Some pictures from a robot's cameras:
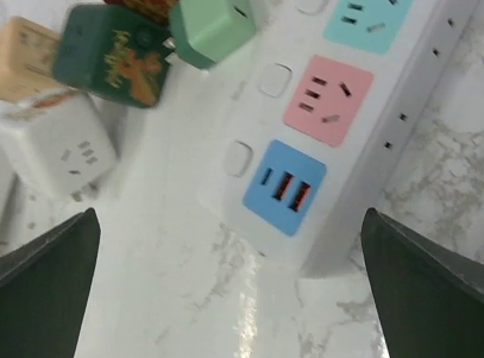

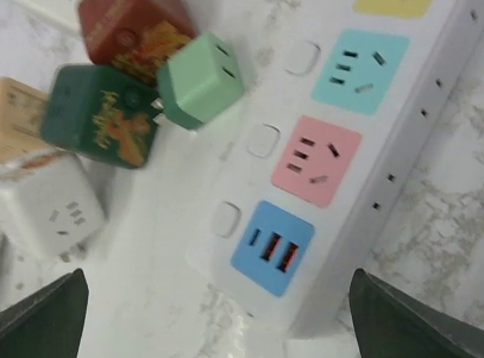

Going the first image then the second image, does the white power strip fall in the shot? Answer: yes
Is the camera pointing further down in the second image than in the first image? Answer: no
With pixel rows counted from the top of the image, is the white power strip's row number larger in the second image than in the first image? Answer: yes
